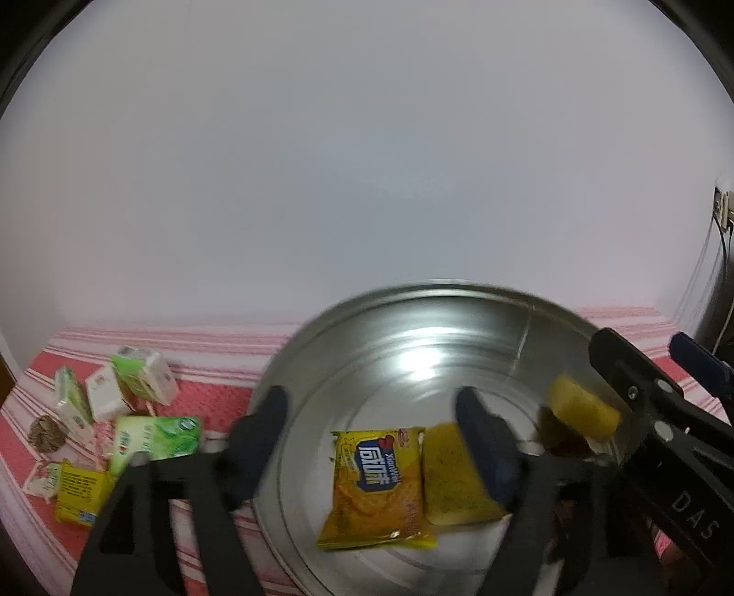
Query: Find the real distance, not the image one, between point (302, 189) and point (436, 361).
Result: Around 189 mm
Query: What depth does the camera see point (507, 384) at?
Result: Around 213 mm
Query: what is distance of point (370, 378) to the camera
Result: Around 203 mm
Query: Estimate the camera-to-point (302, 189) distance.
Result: Around 229 mm
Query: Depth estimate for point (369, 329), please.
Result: Around 204 mm
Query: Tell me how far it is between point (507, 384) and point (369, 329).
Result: Around 129 mm
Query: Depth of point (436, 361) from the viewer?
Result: Around 222 mm
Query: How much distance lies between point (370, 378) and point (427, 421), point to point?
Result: Around 53 mm
